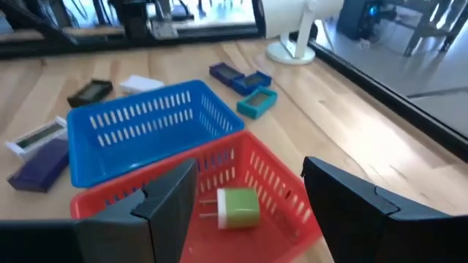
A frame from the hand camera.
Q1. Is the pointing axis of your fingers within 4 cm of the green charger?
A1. Nope.

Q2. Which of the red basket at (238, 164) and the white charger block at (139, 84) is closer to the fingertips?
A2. The red basket.

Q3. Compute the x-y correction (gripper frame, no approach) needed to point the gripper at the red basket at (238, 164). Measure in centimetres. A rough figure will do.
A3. 1 cm left; 6 cm down.

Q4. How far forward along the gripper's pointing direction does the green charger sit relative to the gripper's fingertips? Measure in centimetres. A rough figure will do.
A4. 7 cm.

